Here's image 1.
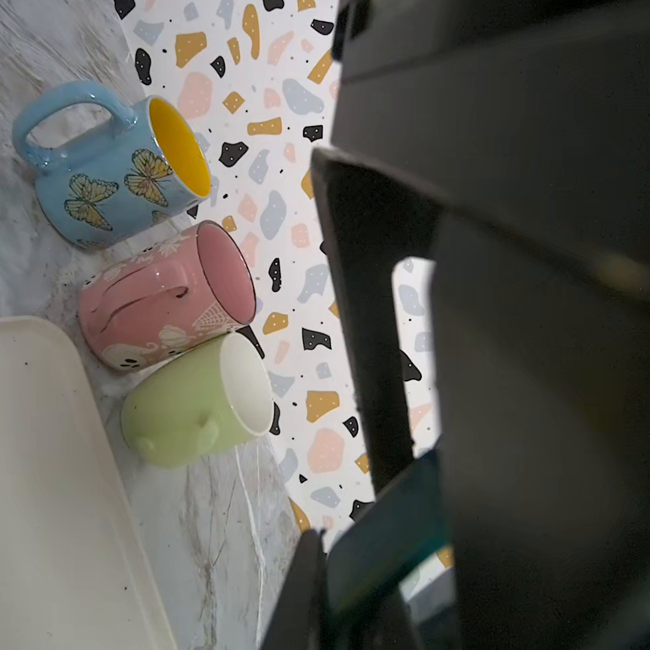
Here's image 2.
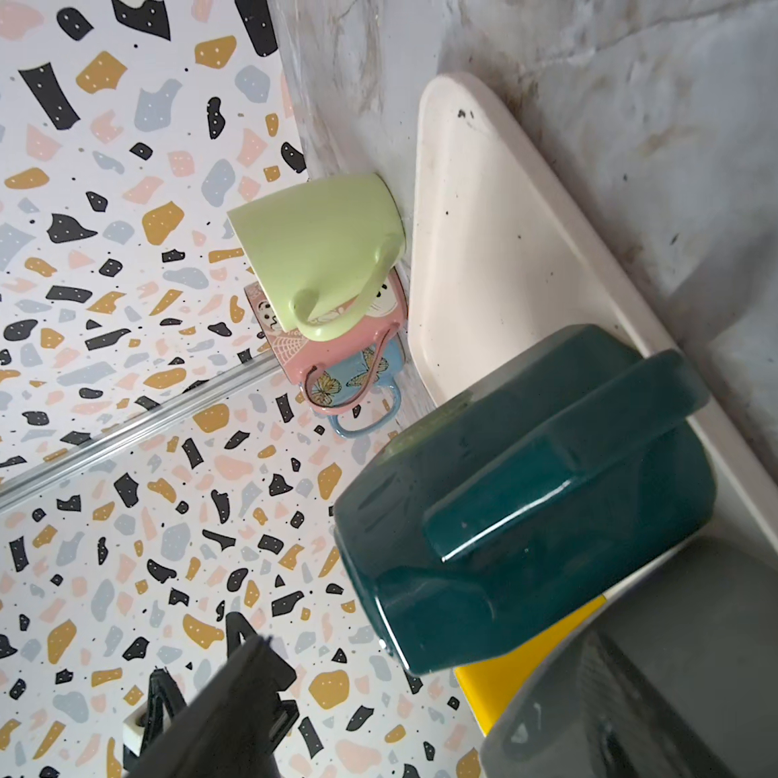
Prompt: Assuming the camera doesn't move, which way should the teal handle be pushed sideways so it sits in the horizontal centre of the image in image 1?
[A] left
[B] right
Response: [B]

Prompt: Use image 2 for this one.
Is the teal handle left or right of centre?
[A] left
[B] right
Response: [B]

